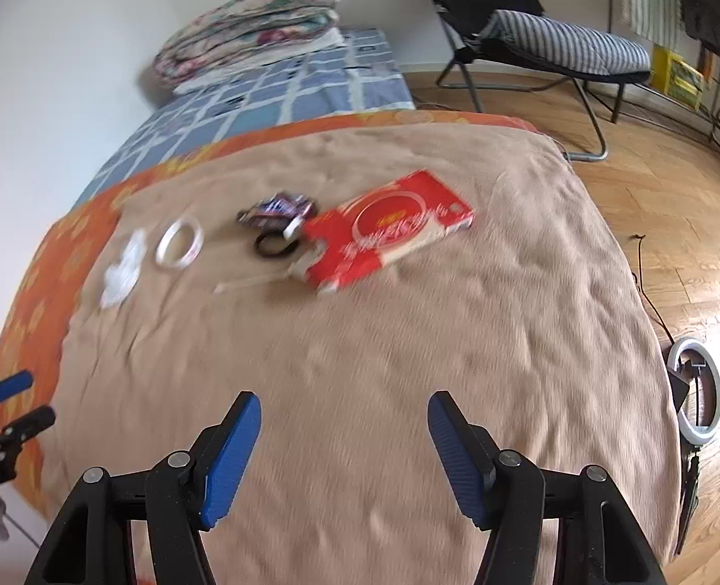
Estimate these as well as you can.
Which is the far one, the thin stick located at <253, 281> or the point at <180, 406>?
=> The thin stick located at <253, 281>.
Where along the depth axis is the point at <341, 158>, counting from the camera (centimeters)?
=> The camera is 35.2 cm from the point at <341, 158>.
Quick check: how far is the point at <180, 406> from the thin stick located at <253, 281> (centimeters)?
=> roughly 12.5 cm
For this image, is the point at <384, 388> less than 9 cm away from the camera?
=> No
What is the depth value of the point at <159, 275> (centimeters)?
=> Estimated at 29.3 cm.
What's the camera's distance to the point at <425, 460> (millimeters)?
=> Estimated at 174 mm.
